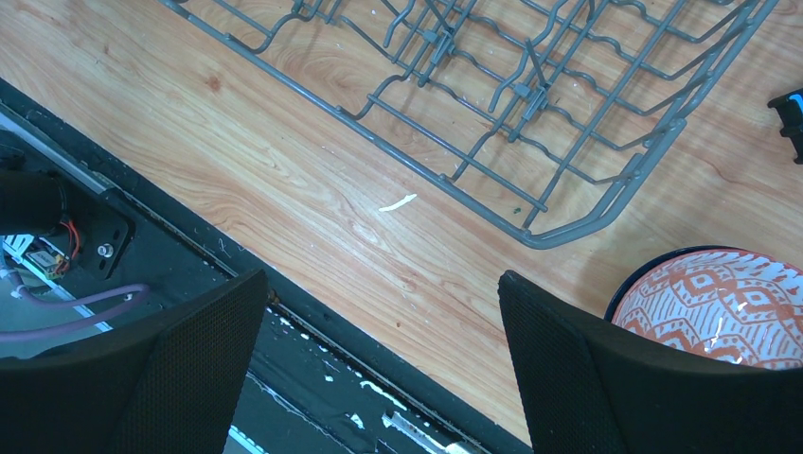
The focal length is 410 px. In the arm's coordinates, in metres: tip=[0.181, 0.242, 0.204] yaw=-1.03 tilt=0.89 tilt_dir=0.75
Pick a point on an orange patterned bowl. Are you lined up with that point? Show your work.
Orange patterned bowl: at (712, 303)
Going straight down, the gripper lands at: (447, 249)
Offset right in the image: about 0.179 m
Offset up in the image: about -0.030 m
Image right, in the arm's axes = (cos(yaw), sin(yaw)) = (cos(-1.03), sin(-1.03)) = (0.515, -0.857)
Image up, in the arm's axes = (-sin(yaw), cos(yaw)) = (0.857, 0.515)
Move = offset right * image right + offset up * image up = 0.179 * (0.515, -0.857) + (-0.030) * (0.857, 0.515) = (0.066, -0.169) m
Target = tip + move = (0.181, 0.242) + (0.066, -0.169) = (0.247, 0.073) m
Distance to move = sqrt(0.066^2 + (-0.169)^2) = 0.181 m
Lined up (within 0.02 m)? 0.181 >= 0.02, so no
